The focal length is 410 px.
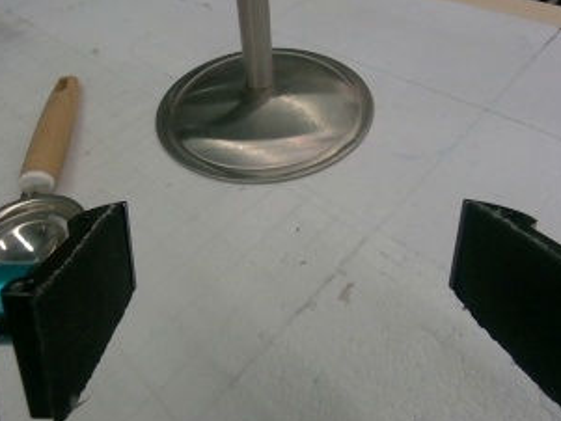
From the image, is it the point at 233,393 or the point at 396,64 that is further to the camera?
the point at 396,64

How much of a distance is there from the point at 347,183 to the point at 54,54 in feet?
0.970

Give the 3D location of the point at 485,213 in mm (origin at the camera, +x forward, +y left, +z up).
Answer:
(90, -44, -1)

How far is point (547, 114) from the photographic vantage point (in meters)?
0.255

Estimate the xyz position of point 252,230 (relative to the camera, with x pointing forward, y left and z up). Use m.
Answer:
(0.208, 0.015, -0.010)

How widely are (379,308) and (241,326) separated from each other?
60 millimetres

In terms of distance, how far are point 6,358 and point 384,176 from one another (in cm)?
20.5

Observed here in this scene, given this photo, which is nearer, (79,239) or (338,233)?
(79,239)

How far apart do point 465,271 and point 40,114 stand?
11.94 inches

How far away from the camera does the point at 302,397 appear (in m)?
0.155

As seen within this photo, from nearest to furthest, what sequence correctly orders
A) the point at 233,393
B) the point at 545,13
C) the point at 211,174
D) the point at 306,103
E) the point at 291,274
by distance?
the point at 233,393, the point at 291,274, the point at 211,174, the point at 306,103, the point at 545,13

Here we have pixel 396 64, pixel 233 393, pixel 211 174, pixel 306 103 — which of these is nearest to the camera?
pixel 233 393

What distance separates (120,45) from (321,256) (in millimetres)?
280

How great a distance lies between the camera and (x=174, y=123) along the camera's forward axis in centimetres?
26.4

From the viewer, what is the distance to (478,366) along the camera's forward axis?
16.1cm

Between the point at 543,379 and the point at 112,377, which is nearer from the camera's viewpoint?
the point at 543,379

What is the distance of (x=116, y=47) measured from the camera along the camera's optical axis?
1.140 ft

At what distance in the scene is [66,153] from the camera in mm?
256

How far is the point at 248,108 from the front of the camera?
264 mm

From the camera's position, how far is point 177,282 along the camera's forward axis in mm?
190

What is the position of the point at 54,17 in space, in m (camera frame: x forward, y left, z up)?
(0.398, 0.233, 0.200)

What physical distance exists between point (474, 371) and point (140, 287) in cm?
14.5

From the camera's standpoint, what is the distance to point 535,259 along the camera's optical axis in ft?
0.251
